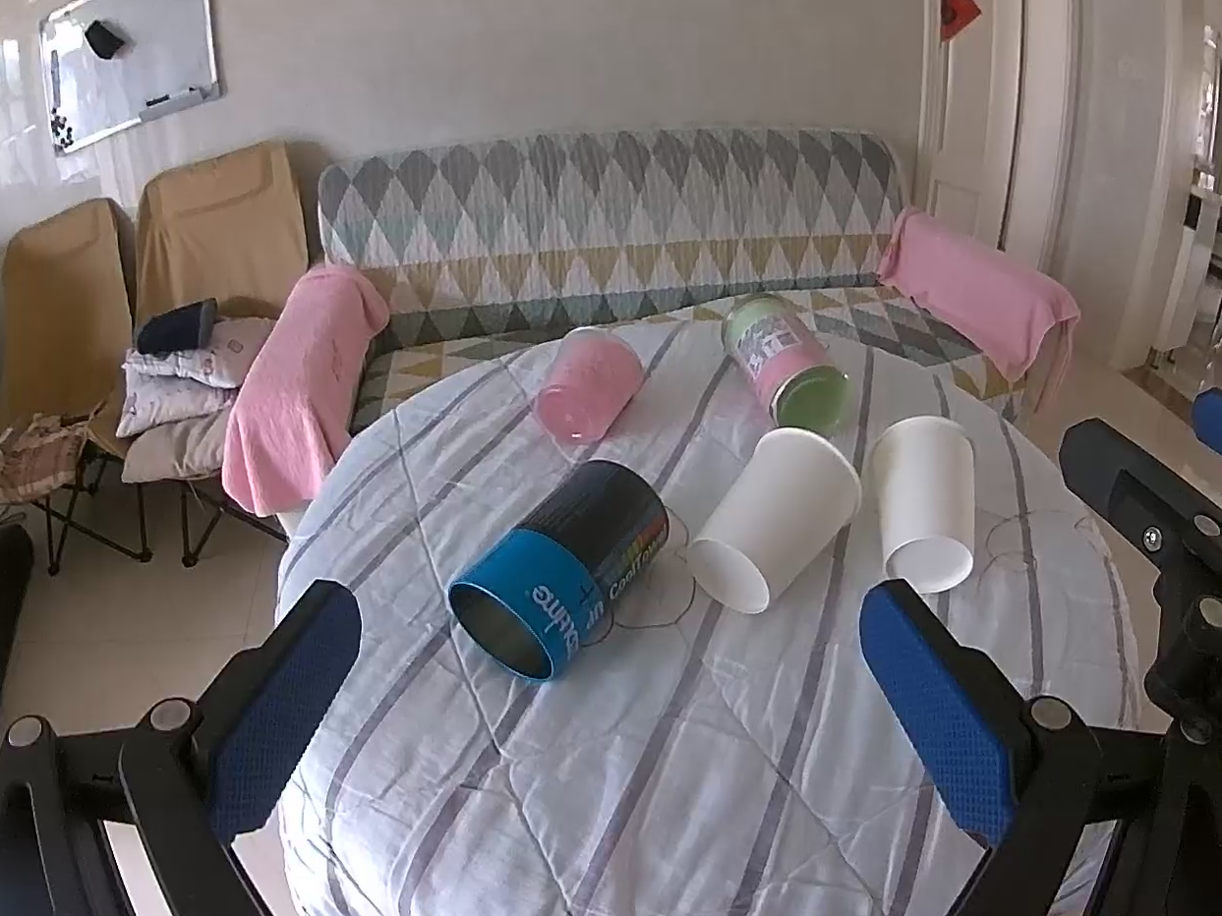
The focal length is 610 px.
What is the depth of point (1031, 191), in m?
2.054
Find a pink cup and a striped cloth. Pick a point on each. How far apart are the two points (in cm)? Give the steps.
Pink cup: pixel (595, 372), depth ≈ 43.2 cm
Striped cloth: pixel (704, 834), depth ≈ 20.2 cm
Difference across the image ≈ 20.7 cm
Depth difference = 43.2 - 20.2 = 23.0 cm
Distance = √(difference across the image² + depth difference²) = √(20.7² + 23.0²) = 30.9 cm
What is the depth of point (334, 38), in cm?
117.6
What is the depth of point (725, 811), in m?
0.211
